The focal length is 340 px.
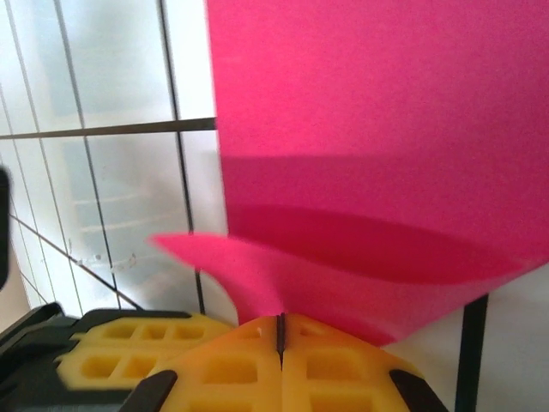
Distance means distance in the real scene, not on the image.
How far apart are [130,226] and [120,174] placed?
0.027 m

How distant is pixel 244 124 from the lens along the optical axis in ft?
0.324

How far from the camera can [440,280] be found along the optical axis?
0.227 feet

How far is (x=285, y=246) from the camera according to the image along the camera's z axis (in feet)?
0.322

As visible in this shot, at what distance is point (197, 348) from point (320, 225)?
0.135 ft

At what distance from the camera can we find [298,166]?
0.088m

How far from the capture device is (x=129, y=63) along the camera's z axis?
0.137 m

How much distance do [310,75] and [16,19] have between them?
10.00 inches

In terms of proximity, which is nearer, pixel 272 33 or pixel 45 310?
pixel 272 33

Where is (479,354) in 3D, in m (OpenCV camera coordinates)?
(0.042, 0.029, 0.068)

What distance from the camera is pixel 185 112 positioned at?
11.8 centimetres

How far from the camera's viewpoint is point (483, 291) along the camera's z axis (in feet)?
0.211

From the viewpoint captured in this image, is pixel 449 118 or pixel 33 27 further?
pixel 33 27

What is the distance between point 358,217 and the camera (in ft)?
0.260

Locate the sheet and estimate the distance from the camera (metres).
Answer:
(386, 129), 0.070 metres

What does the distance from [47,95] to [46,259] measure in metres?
0.203

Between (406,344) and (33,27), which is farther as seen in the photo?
(33,27)

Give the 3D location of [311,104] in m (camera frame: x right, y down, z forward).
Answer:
(0.009, -0.025, 0.081)
